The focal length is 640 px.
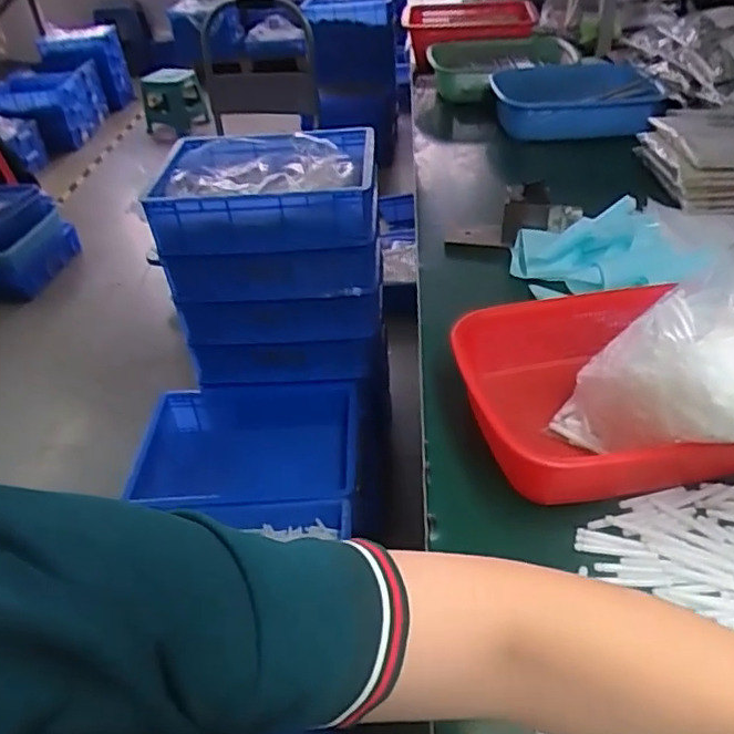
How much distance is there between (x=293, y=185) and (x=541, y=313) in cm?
69.5

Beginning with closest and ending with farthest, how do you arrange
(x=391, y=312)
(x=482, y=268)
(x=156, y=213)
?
(x=482, y=268) → (x=156, y=213) → (x=391, y=312)

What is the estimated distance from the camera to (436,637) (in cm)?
29.1

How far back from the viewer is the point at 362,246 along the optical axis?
1.16 meters

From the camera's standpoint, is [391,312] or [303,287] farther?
[391,312]

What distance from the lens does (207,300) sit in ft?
3.98

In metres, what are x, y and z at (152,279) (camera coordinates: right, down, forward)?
(-0.787, -0.321, 2.346)

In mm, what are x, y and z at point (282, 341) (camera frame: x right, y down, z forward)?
(-166, -51, 1266)

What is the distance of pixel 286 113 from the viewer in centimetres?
227.5

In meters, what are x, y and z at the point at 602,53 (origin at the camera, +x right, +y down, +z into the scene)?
(0.524, -0.696, 1.421)

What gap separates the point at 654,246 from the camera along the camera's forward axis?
30.13 inches

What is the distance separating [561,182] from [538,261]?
1.727 feet

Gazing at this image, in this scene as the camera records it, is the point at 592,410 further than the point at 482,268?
No

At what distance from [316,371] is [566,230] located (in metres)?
0.65

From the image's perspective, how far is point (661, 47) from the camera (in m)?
1.20

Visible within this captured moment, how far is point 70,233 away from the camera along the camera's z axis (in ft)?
7.54

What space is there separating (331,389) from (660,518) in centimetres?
88.7

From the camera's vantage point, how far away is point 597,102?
1104 millimetres

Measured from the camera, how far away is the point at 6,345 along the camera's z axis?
214.2 centimetres

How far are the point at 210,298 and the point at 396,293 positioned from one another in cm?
86.2

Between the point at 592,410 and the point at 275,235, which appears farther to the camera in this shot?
the point at 275,235

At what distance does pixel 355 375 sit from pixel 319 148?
0.45 meters

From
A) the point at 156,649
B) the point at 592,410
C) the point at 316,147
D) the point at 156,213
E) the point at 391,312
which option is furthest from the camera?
the point at 391,312
